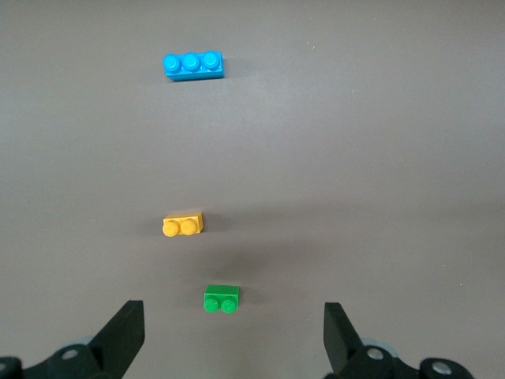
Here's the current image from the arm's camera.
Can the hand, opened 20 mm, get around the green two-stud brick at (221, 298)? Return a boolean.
False
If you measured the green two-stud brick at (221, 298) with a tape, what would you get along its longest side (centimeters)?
Roughly 6.4 cm.
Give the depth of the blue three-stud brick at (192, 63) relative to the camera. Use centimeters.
49.6 cm, roughly.
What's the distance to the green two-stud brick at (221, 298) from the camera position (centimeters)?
I'd say 56.5 cm.
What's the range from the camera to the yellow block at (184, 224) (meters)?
Approximately 0.535 m.
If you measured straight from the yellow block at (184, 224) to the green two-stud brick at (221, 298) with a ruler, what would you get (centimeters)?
Roughly 15.6 cm.
